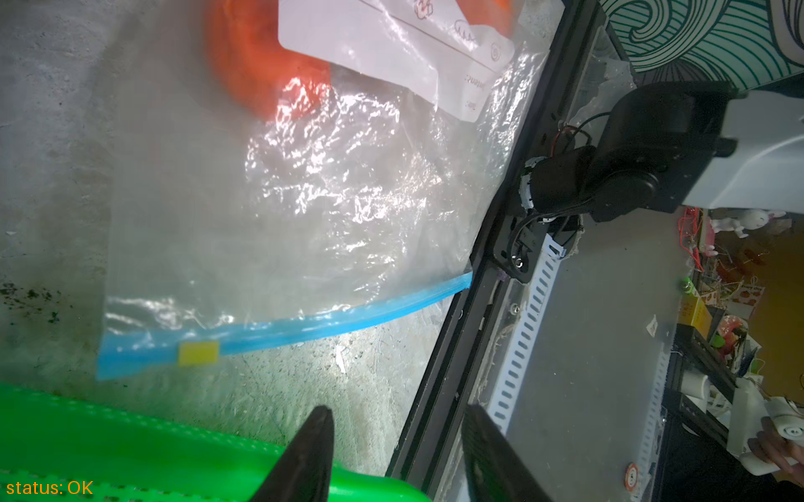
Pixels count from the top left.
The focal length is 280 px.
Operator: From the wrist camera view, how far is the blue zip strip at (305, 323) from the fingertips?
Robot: 13.4 cm.
